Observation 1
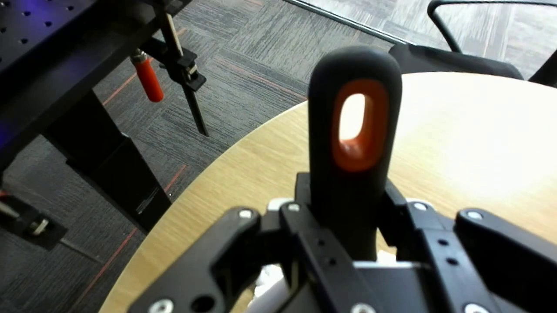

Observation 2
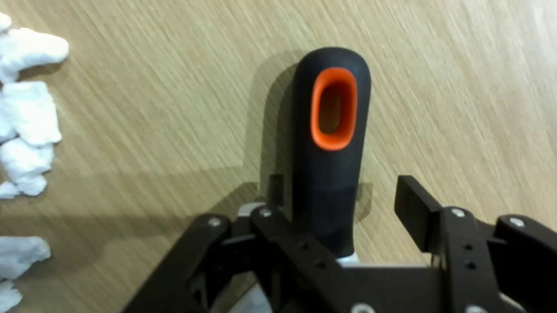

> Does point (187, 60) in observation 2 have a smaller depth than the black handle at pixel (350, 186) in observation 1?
Nope.
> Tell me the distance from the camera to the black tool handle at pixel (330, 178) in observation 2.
~16.1 centimeters.
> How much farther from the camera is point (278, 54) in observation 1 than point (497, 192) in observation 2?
137.4 centimeters.
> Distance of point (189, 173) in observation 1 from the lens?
~123.5 centimeters.
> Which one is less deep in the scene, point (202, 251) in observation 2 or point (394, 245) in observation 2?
Point (202, 251) in observation 2.
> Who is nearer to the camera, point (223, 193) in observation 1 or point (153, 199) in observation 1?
Point (223, 193) in observation 1.
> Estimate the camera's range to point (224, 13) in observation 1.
~171.0 centimeters.
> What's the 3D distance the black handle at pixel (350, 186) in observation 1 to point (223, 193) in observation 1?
~25.4 centimeters.
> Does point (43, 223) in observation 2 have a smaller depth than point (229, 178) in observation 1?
Yep.
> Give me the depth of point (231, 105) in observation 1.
~141.4 centimeters.
